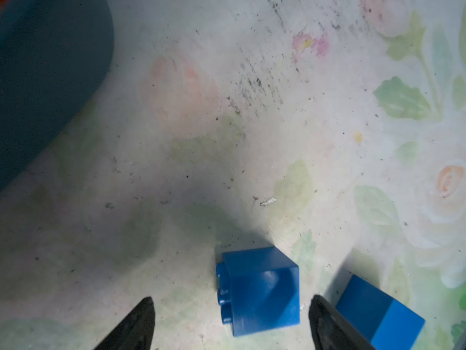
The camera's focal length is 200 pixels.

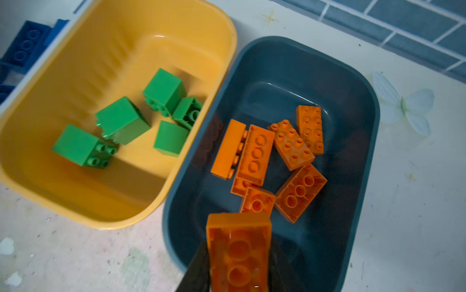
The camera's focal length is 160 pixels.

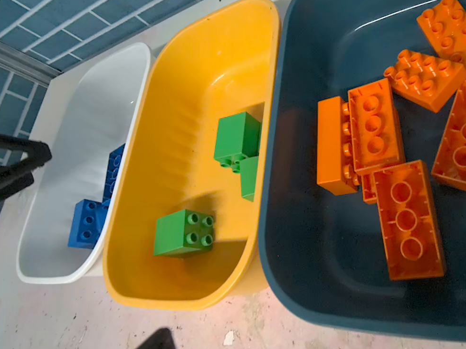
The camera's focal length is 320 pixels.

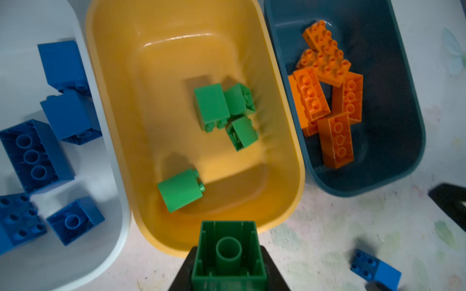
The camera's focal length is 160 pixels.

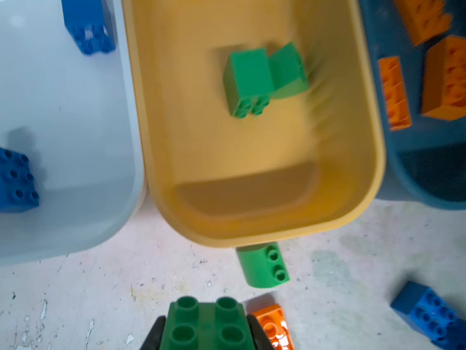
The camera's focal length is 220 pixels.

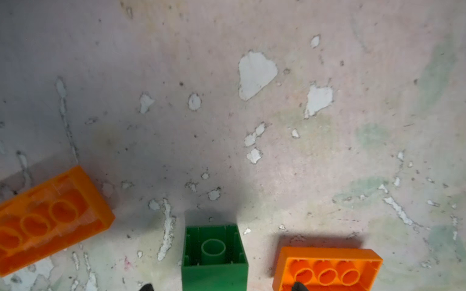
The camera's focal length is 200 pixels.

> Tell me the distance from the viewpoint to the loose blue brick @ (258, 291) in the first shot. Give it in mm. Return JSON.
{"result_mm": 97}
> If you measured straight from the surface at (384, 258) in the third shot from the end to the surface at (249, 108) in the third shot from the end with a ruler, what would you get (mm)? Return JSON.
{"result_mm": 298}
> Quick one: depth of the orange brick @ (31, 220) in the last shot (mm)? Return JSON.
{"result_mm": 91}
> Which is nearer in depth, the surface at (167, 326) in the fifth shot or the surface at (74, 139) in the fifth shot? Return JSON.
{"result": "surface at (167, 326) in the fifth shot"}
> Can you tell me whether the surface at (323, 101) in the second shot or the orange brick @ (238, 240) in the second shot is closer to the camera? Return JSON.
{"result": "orange brick @ (238, 240) in the second shot"}
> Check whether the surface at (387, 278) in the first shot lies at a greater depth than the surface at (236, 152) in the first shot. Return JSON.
{"result": true}
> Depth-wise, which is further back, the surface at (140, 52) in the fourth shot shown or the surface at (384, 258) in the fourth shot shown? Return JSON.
{"result": "surface at (384, 258) in the fourth shot shown"}
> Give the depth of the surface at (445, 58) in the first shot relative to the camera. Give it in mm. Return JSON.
{"result_mm": 158}
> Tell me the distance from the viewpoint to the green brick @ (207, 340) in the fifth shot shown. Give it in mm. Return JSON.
{"result_mm": 65}
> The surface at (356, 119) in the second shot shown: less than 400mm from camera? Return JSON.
{"result": true}
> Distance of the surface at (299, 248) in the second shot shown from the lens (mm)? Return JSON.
{"result_mm": 196}
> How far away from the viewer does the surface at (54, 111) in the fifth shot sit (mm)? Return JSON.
{"result_mm": 190}
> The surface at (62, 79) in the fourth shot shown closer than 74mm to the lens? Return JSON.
{"result": false}
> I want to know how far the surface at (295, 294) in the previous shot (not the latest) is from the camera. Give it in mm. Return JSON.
{"result_mm": 209}
